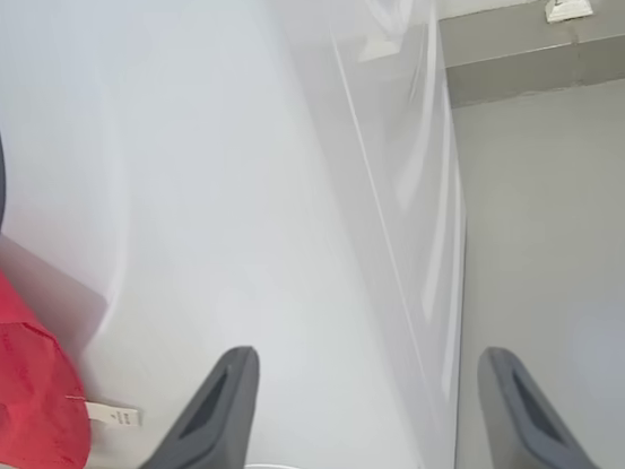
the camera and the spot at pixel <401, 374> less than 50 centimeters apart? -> yes
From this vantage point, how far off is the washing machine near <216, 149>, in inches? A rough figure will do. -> ~7 inches
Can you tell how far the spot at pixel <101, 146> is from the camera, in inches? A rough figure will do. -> ~8 inches
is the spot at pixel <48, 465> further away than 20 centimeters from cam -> yes
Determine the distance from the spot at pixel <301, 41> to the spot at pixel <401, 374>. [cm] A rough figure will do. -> ~16 centimeters
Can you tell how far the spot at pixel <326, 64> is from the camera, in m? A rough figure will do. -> ~0.19 meters
